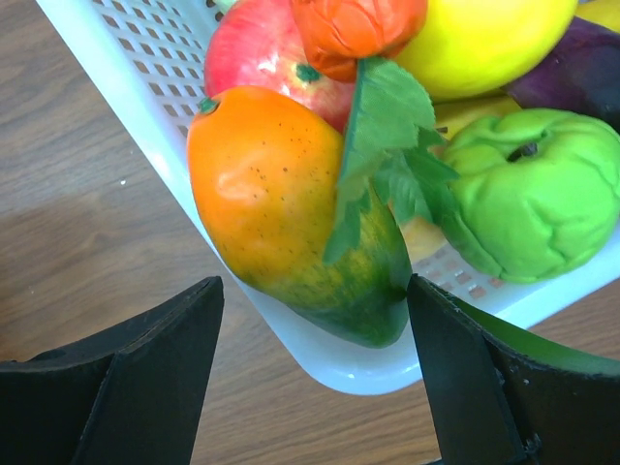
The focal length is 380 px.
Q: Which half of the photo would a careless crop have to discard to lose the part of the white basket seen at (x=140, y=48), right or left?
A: left
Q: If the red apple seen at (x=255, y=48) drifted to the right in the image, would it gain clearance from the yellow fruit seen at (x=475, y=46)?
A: no
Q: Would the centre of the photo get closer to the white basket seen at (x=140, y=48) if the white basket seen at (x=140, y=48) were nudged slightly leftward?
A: no
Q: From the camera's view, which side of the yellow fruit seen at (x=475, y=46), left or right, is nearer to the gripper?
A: left
